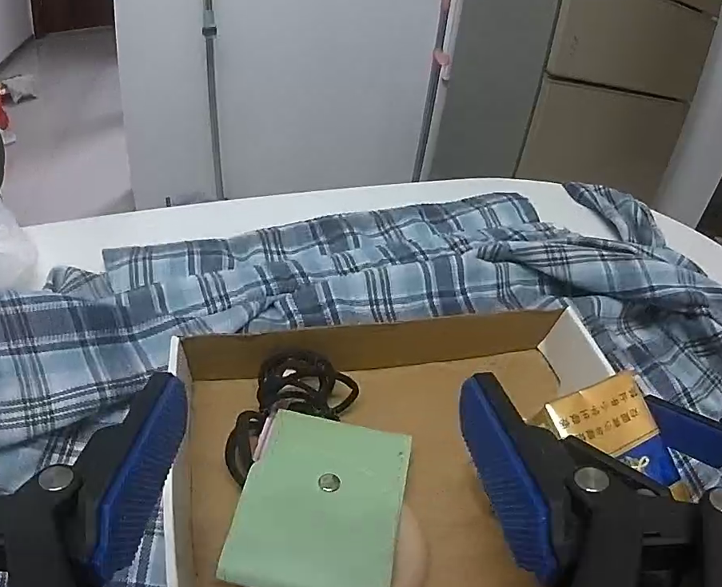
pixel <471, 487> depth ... 24 cm
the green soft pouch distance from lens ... 20 cm
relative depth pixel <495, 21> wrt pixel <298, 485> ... 85 cm
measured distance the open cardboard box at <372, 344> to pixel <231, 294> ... 10 cm
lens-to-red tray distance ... no red tray in view
